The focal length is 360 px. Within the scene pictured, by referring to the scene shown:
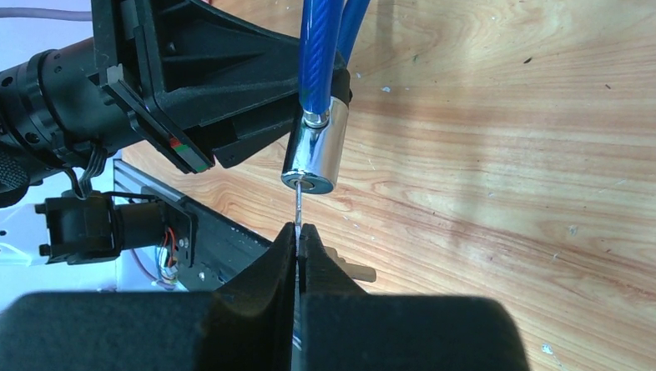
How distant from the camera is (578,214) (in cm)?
15.9

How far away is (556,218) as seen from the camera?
0.17m

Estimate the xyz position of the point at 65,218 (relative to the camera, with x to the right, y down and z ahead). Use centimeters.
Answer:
(-30.0, 3.8, 39.6)

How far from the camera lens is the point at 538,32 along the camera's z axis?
0.17 meters

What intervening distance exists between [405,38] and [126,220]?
412 millimetres

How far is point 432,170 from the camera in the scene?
209 millimetres

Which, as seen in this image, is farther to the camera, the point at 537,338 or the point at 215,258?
the point at 215,258

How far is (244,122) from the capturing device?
0.18 metres

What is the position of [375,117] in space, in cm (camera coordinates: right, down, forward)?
(3.1, -4.4, 23.6)

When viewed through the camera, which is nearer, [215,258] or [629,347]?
[629,347]

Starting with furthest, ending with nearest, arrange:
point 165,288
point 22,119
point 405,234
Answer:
1. point 165,288
2. point 405,234
3. point 22,119

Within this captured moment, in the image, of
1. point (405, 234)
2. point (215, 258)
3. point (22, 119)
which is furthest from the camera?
point (215, 258)

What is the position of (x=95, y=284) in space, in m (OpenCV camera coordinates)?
(-0.496, 0.212, 0.742)

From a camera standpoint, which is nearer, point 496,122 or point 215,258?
point 496,122

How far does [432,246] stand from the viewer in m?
0.21

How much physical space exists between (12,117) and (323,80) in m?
0.15

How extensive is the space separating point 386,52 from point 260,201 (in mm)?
180

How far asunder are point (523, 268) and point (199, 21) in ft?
0.66

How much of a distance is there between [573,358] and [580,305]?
0.03 m

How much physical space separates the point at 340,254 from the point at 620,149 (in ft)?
0.57

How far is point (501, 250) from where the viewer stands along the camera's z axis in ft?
0.60

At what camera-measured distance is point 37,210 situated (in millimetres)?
383

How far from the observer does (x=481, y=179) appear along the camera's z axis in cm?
18.9
